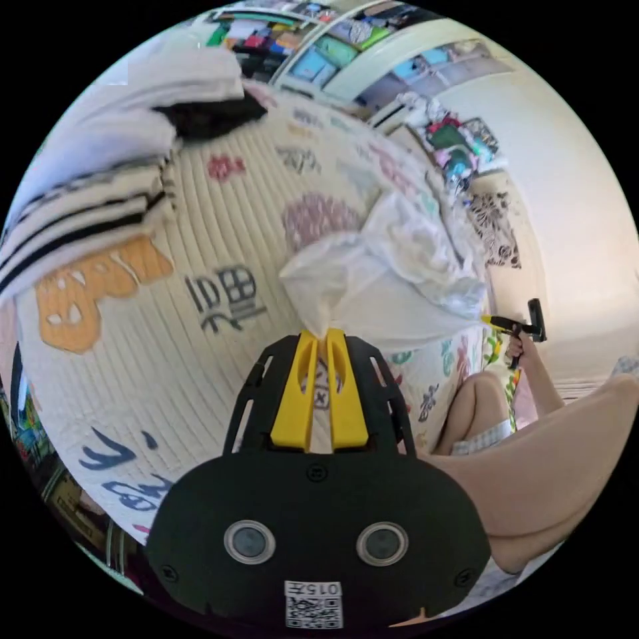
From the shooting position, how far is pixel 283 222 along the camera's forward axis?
0.23 metres

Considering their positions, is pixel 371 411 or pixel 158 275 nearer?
pixel 371 411

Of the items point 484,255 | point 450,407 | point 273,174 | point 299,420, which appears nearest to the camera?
point 299,420

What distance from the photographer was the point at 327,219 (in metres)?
0.27

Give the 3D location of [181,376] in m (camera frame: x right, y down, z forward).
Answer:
(-0.139, 0.050, 0.149)

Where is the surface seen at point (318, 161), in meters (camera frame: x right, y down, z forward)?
(-0.008, -0.320, 0.280)

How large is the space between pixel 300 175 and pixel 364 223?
0.483 feet

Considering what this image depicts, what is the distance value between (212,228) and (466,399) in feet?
2.60

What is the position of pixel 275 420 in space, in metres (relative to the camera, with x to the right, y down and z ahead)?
(-0.019, 0.037, 0.067)

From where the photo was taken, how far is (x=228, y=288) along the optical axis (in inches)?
7.44

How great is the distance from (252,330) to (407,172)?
88.6cm

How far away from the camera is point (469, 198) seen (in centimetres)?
113.4

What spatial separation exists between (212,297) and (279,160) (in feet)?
0.84

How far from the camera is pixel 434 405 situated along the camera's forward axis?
43.9 cm

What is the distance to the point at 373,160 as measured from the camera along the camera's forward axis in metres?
0.42

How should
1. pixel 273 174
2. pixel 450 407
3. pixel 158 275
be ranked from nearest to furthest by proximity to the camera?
pixel 158 275, pixel 273 174, pixel 450 407

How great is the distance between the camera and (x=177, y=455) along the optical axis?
130mm

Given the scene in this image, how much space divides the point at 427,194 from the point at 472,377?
830 millimetres

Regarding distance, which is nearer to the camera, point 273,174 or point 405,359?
point 273,174

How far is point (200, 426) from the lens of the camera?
6.03 inches

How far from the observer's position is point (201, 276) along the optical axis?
170 millimetres

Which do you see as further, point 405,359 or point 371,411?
point 405,359

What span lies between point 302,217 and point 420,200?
0.63m
